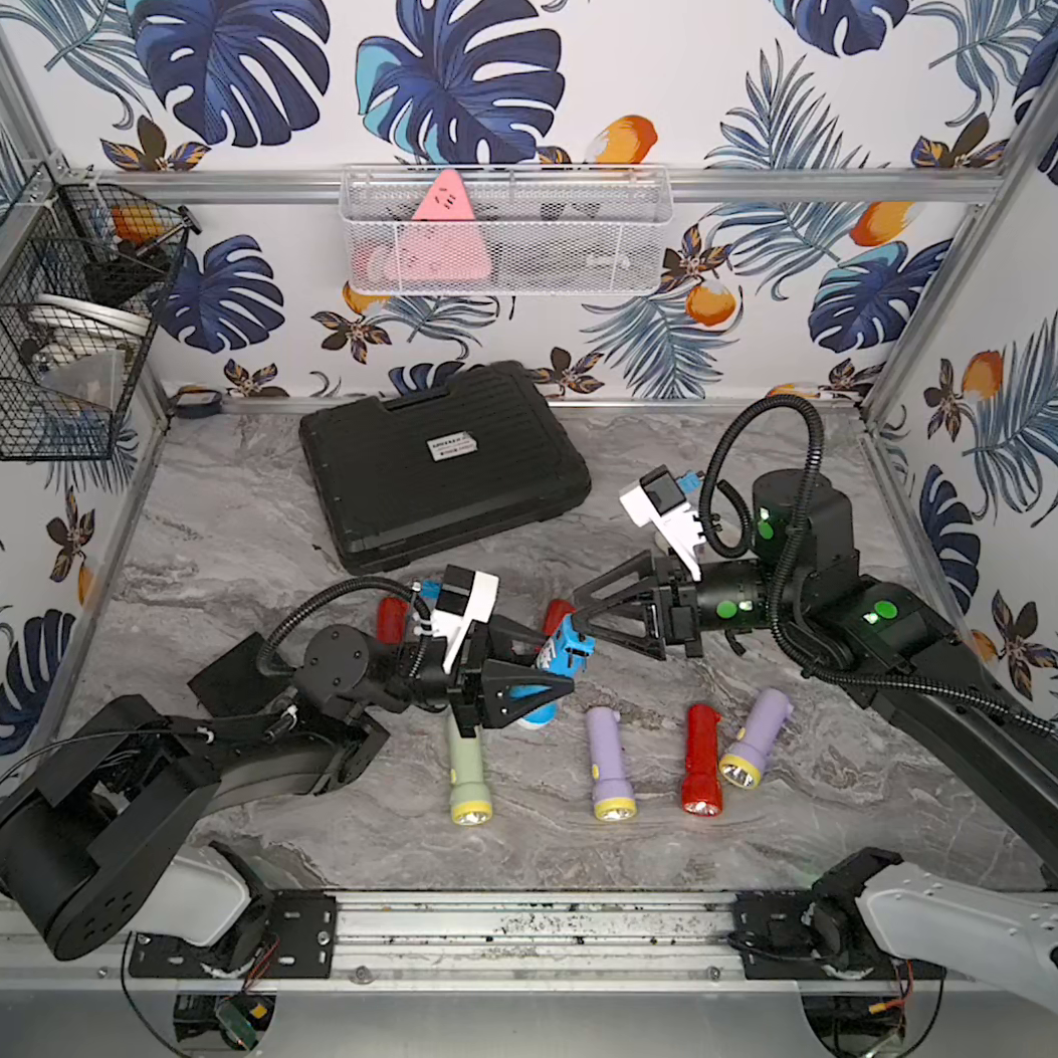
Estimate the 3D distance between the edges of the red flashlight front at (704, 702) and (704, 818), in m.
0.127
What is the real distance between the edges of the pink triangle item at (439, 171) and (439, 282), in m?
0.130
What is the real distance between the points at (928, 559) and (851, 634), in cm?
71.5
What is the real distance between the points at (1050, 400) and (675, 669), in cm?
54.5
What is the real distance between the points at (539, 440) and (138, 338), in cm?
54.8
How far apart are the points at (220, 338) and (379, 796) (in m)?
0.737
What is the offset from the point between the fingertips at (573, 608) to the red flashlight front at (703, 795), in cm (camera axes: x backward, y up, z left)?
-16.4, -23.0, -16.3
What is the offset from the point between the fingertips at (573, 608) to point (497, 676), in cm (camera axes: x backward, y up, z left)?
3.0, -5.2, 6.7
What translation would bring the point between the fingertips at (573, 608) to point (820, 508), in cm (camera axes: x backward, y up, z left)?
11.4, 9.0, -16.4
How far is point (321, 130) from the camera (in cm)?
91.7
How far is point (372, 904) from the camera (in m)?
0.794
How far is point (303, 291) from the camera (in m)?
1.114
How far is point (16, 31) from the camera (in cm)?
81.8
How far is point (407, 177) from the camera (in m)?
0.944
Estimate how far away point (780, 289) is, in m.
1.109
